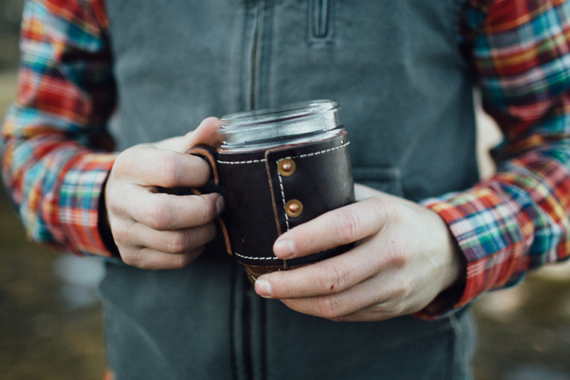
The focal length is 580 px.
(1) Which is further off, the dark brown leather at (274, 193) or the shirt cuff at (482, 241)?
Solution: shirt cuff
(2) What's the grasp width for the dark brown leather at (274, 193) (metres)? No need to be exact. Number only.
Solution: 0.09
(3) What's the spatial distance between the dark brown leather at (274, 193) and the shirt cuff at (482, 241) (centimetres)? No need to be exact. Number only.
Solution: 17
